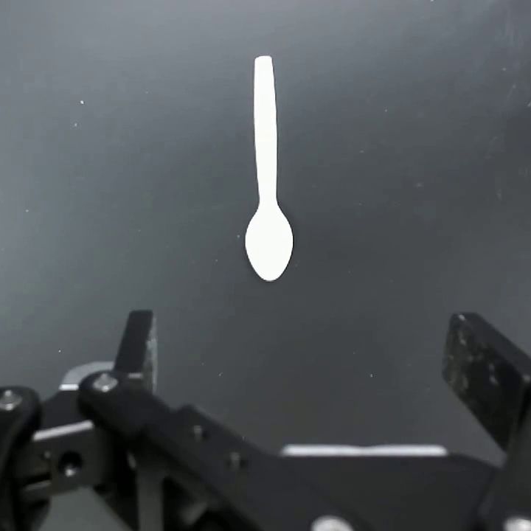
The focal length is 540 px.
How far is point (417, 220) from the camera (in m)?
0.365
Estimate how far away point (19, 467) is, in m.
0.098
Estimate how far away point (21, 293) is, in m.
0.403
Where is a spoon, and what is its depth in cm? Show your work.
Location: (270, 229)
Opposite edges: (268, 57), (268, 281)
Size in the image = 281 − 57 = 224 px
True size ≈ 14.9 cm
Depth = focal length × true size ÷ size in the image = 540 × 14.9 ÷ 224 = 35.9 cm
